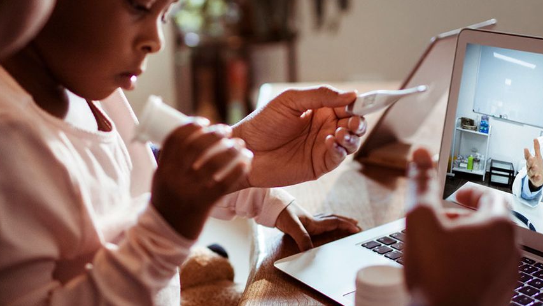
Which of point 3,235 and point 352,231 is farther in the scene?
point 352,231

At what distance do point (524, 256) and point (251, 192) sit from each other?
42 centimetres

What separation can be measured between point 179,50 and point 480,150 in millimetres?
2462

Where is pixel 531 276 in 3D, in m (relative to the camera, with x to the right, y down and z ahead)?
(0.34, 0.16, 0.77)

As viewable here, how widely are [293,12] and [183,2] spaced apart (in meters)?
0.57

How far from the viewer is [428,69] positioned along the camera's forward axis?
1191 mm

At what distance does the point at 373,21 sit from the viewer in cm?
337

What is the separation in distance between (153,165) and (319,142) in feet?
0.87

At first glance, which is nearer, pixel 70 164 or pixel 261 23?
pixel 70 164

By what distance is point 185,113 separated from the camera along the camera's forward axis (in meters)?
3.31

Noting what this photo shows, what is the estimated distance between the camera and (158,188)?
59cm

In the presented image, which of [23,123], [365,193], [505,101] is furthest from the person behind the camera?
[365,193]

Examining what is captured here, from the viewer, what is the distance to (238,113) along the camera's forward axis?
3276 mm

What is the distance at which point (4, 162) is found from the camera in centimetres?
58

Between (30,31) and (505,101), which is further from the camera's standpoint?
(505,101)

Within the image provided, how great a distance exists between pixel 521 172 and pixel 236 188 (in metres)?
0.42

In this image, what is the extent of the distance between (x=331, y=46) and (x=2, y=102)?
9.93 feet

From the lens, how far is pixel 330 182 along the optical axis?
1210 millimetres

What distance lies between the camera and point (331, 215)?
99 cm

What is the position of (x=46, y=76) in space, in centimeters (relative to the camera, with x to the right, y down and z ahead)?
(-25, -9, 71)

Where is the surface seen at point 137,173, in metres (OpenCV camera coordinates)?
(-0.18, 0.03, 0.84)

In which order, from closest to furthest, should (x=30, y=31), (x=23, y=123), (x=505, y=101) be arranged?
1. (x=30, y=31)
2. (x=23, y=123)
3. (x=505, y=101)

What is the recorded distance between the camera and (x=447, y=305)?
0.50 m
